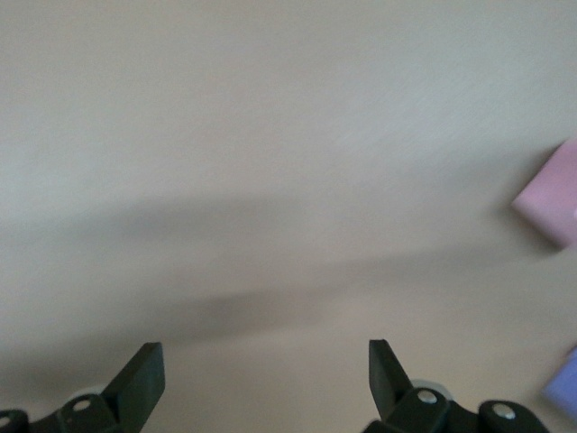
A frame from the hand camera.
- gap fingertips the pink block: 22.9 centimetres
